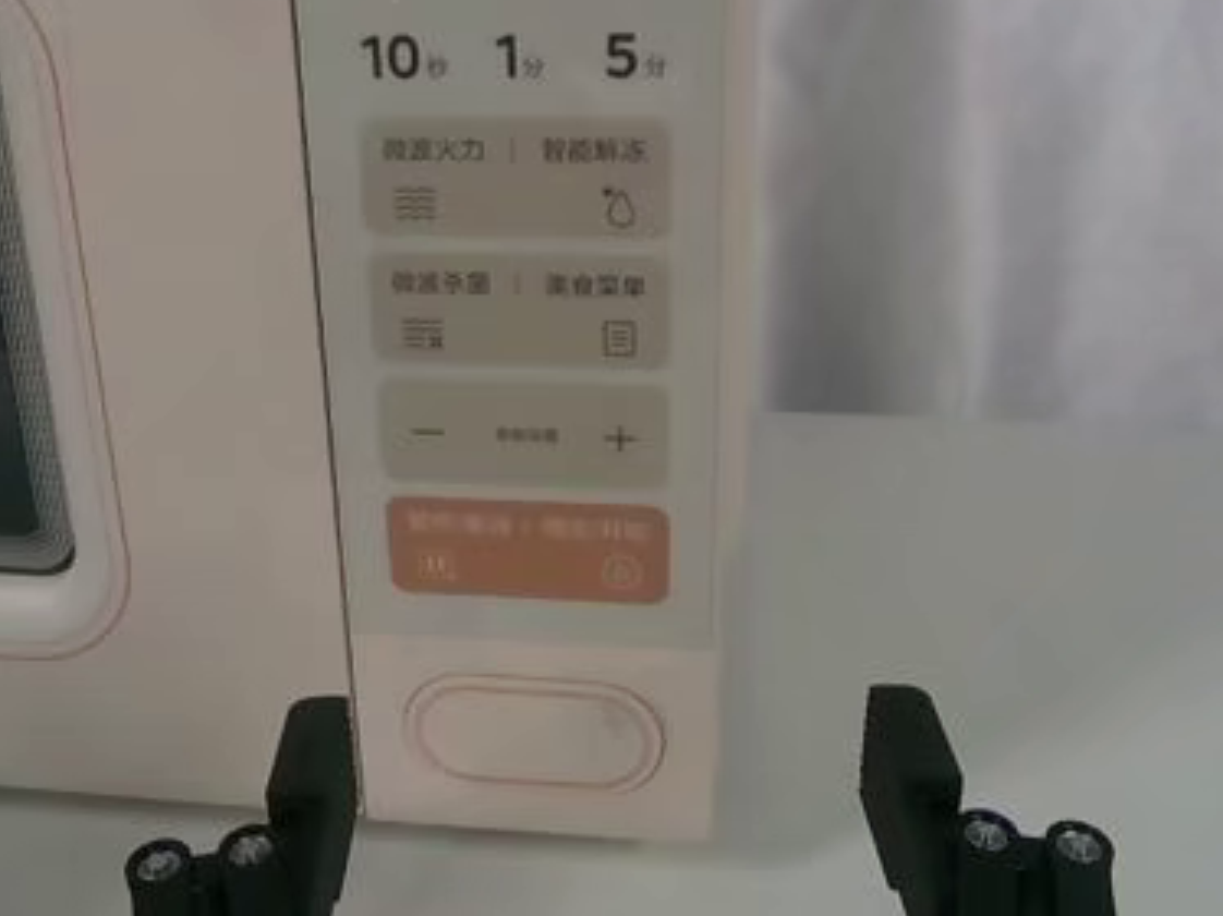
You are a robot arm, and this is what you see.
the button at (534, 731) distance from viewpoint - 28.3 cm.
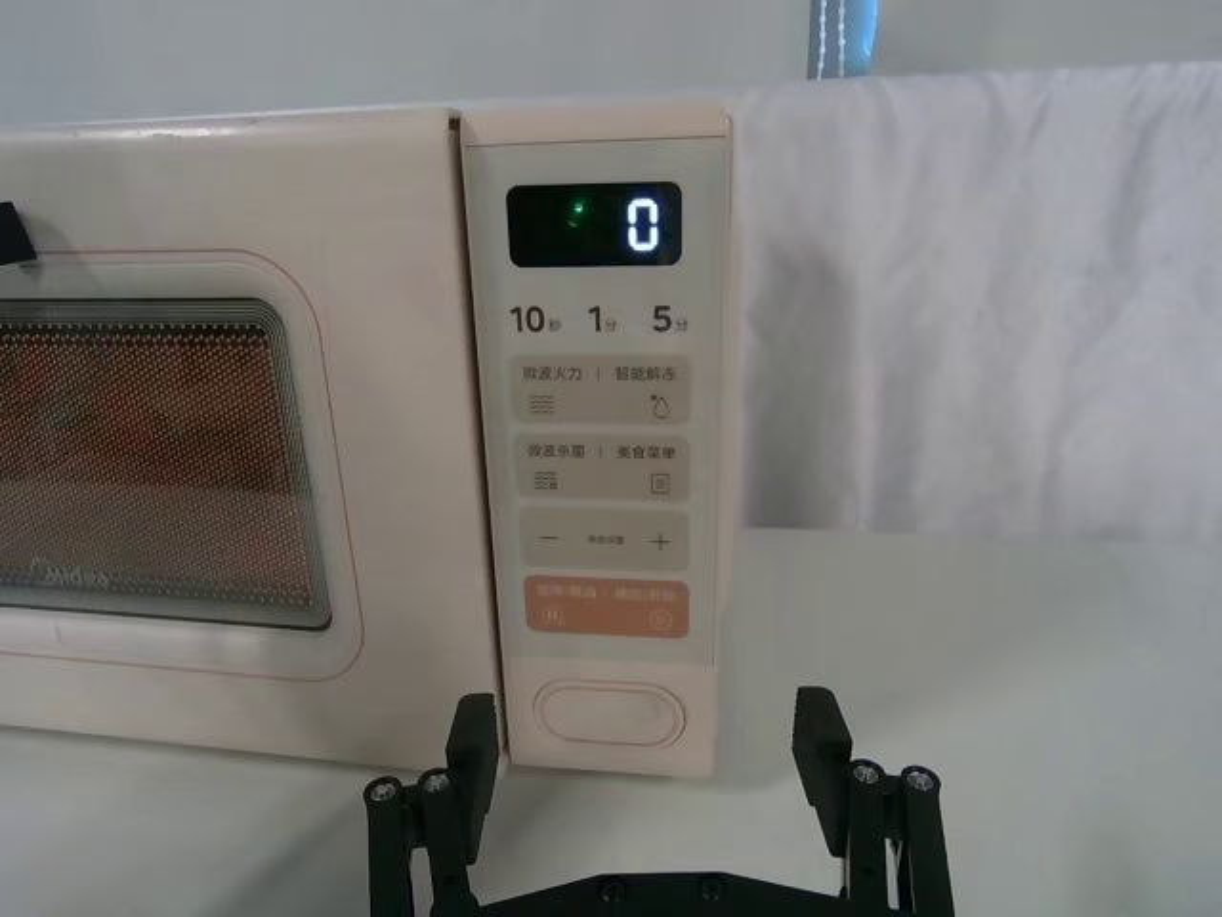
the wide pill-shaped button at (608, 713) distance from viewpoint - 28.3 cm.
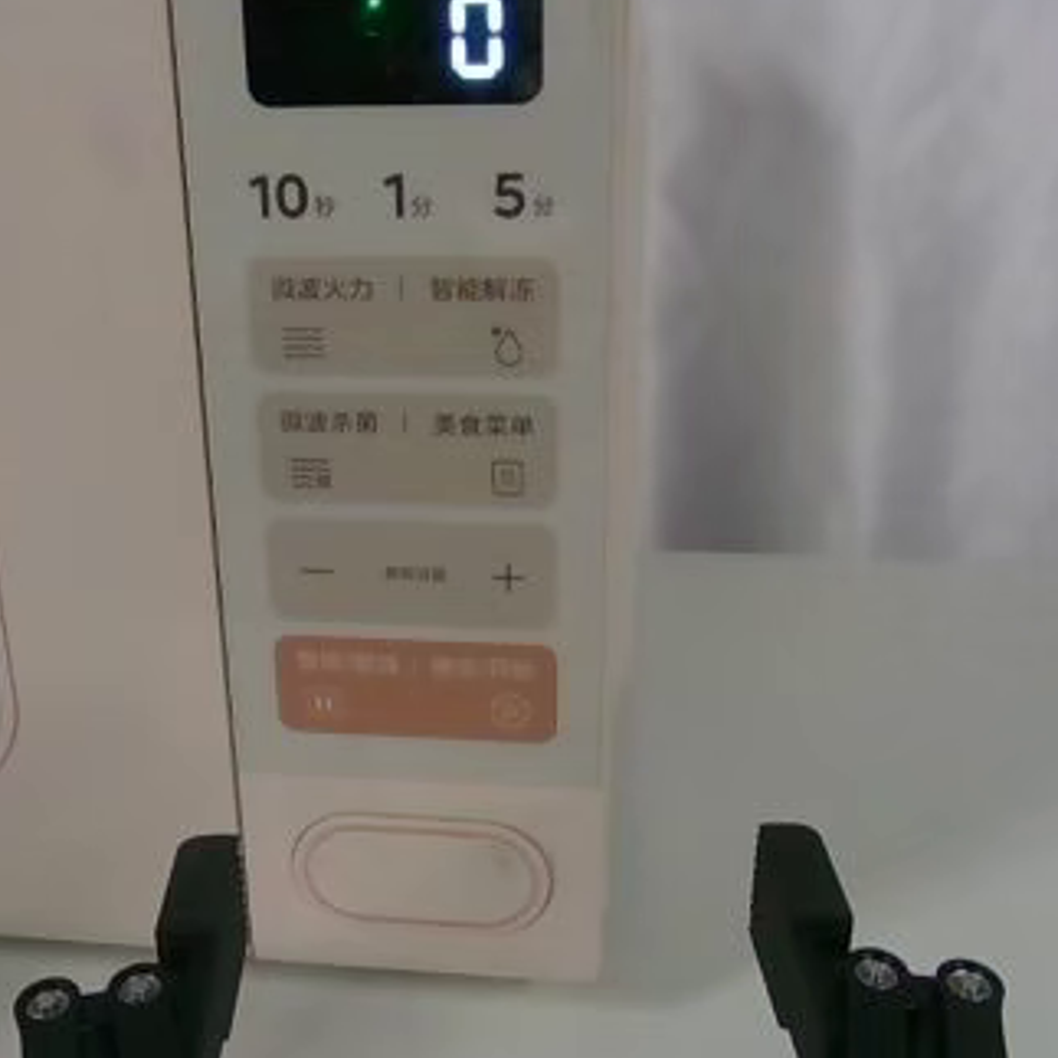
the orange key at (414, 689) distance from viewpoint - 26.7 cm.
